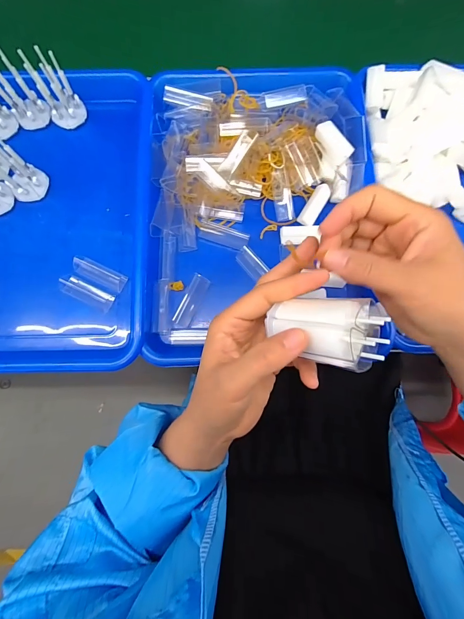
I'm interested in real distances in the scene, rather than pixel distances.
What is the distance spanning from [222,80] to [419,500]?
0.452 metres

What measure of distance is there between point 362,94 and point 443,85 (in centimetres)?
9.0

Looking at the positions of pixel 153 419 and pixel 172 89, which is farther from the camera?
pixel 172 89

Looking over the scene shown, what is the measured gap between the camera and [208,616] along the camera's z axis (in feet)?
0.600

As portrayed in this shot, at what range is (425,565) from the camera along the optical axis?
201 millimetres

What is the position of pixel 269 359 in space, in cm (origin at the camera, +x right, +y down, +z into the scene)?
(2.1, 2.9, 18.4)

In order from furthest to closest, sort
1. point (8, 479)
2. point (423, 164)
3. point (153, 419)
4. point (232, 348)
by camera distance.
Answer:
point (8, 479) → point (423, 164) → point (153, 419) → point (232, 348)

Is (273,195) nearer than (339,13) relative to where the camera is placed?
Yes

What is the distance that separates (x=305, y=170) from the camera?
0.341 meters

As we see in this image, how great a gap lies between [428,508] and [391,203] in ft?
0.720

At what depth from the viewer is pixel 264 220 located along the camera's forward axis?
34.1 cm

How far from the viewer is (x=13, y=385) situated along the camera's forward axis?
1.076 metres

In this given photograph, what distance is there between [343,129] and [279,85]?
9.7 cm

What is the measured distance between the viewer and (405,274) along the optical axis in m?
0.187

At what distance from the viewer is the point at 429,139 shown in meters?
0.333

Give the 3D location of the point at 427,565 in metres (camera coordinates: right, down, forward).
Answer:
(0.119, 0.156, 0.201)

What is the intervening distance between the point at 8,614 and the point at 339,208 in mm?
363

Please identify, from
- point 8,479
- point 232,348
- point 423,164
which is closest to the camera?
point 232,348

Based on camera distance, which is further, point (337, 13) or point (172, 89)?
point (337, 13)

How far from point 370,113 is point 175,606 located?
480mm

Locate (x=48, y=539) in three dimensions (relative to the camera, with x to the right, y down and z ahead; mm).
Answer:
(-154, 193, 265)

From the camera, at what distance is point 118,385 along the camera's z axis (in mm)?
1342

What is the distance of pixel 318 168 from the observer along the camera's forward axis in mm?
337
